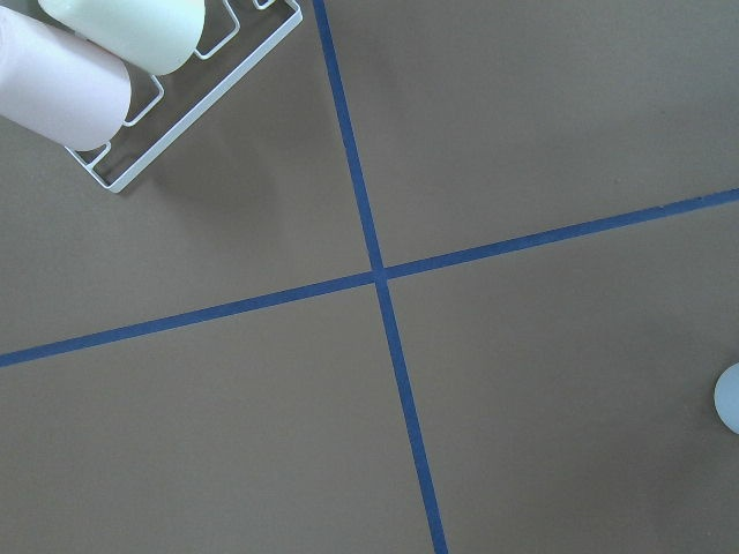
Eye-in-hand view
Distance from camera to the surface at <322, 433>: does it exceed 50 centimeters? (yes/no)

No

